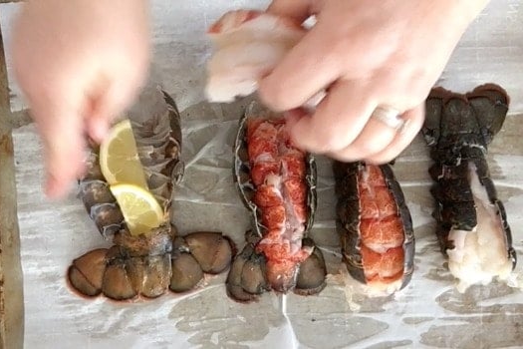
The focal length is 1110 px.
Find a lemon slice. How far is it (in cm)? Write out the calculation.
Pixel: (122, 157)
Edge pixels: (115, 125), (128, 182)
Span in pixels = sqrt((128 - 115)^2 + (182 - 125)^2) = 58 px
True span ≈ 4.1 cm
Depth = focal length * true span / span in pixels = 1110 * 4.1 / 58 = 78.5 cm
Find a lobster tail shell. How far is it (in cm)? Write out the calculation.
Pixel: (467, 179)
Edge pixels: (459, 94), (477, 281)
Span in pixels = sqrt((477 - 459)^2 + (281 - 94)^2) = 188 px
True span ≈ 13.3 cm
Depth = focal length * true span / span in pixels = 1110 * 13.3 / 188 = 78.5 cm
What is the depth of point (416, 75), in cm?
57.8
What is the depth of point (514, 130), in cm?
79.4
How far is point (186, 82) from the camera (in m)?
0.807
